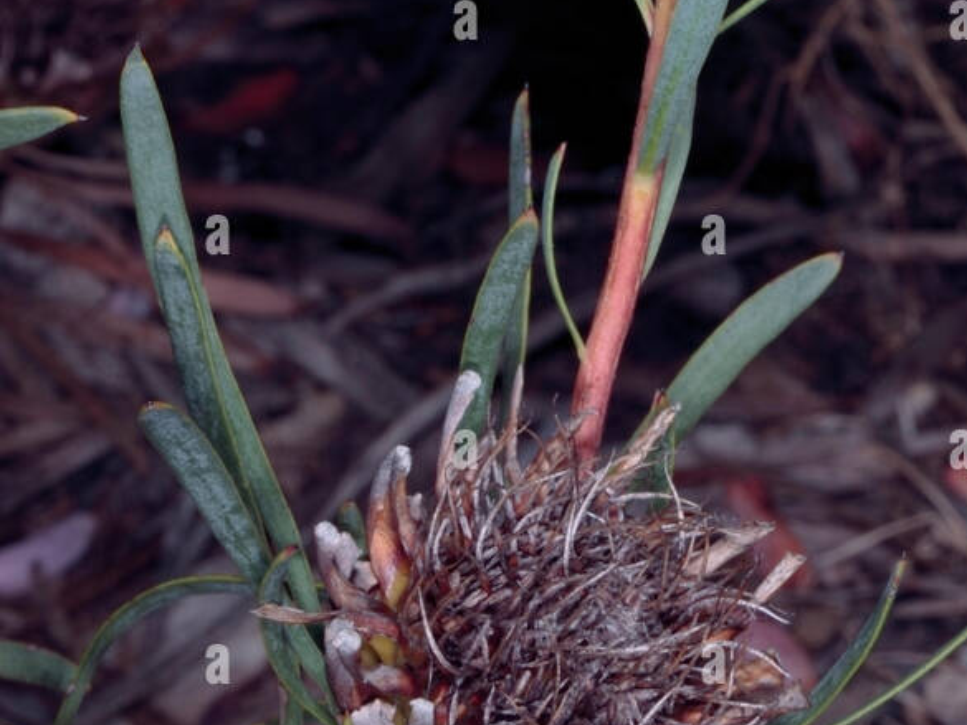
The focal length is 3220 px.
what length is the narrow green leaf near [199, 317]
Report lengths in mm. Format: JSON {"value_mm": 64}
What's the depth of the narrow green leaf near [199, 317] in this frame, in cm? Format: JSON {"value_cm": 31.6}
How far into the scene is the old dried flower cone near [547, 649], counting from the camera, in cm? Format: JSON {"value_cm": 30.9}
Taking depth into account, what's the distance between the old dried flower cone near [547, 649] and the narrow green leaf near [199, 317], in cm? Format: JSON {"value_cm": 4.7}
